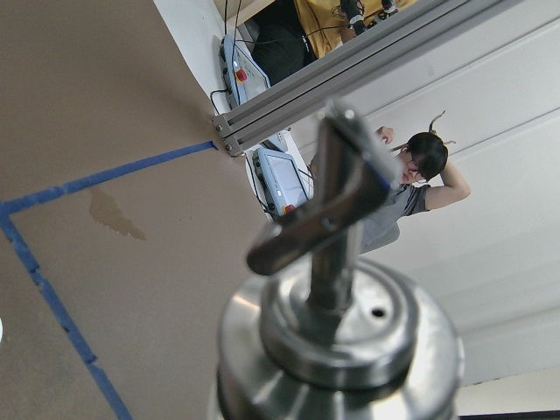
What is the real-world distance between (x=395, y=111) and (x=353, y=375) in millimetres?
2416

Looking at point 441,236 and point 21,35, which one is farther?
point 441,236

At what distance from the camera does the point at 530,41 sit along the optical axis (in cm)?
211.0

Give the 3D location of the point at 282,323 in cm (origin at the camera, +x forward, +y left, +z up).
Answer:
(13.0, 0.0, -3.7)

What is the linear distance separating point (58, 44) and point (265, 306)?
0.39m

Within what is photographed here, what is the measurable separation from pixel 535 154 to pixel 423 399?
256.0 cm

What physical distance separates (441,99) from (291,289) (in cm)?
241.6

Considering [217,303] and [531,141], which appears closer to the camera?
[217,303]

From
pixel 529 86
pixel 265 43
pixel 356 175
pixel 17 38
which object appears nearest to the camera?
pixel 356 175

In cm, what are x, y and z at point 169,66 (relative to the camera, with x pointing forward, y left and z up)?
(58.0, 16.0, 20.3)

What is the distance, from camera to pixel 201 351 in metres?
0.41

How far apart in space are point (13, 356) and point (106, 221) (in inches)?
5.46

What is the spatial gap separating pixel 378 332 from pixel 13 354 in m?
0.24

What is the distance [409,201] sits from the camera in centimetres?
183.5

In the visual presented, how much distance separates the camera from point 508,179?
7.607 ft

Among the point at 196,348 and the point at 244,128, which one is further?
the point at 244,128

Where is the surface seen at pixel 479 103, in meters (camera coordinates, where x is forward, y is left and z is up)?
(2.246, -1.100, 0.584)

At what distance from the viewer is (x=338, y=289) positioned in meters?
0.13

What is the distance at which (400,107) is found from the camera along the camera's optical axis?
235.1 cm

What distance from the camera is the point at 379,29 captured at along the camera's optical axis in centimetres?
52.1

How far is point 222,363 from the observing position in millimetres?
131

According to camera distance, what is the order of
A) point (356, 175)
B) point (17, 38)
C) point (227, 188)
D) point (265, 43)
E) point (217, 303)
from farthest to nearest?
point (265, 43) → point (227, 188) → point (217, 303) → point (17, 38) → point (356, 175)

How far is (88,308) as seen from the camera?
0.32 metres
